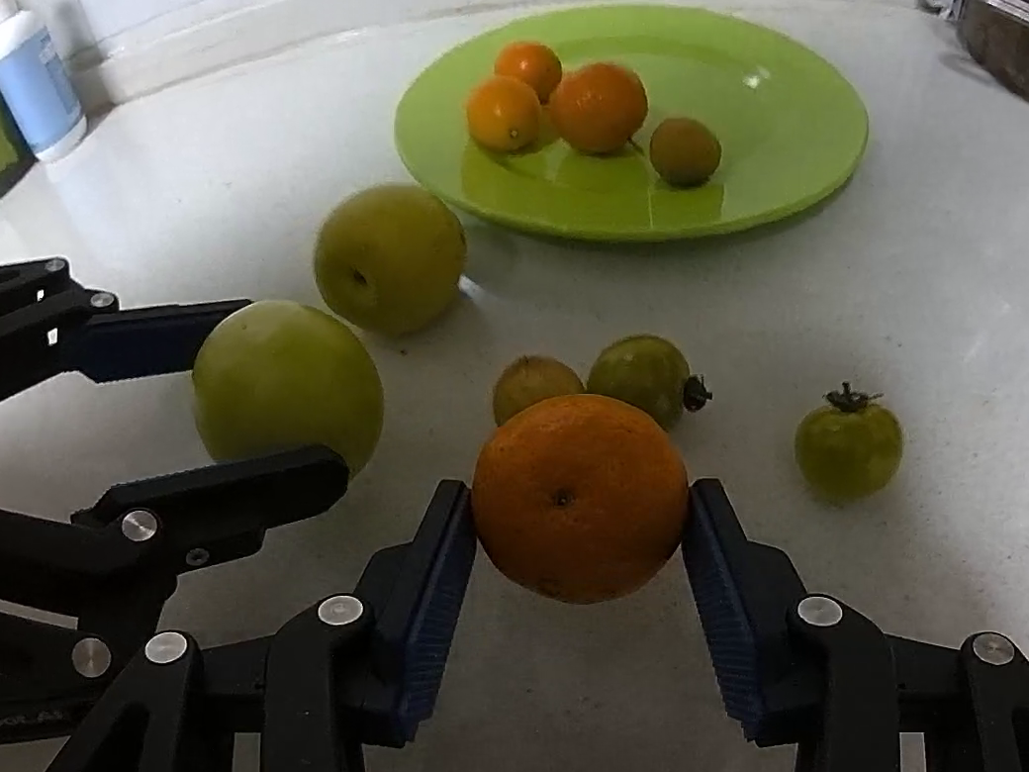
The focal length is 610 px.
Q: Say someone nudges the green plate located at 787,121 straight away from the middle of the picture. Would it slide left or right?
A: right
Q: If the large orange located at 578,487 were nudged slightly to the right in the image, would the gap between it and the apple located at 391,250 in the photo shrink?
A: no
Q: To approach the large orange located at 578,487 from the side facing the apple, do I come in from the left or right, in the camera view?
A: left
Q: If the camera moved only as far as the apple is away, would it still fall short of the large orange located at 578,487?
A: no
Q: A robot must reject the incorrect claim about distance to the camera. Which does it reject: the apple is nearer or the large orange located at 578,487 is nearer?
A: the apple is nearer
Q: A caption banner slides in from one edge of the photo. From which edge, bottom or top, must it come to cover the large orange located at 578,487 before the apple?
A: bottom
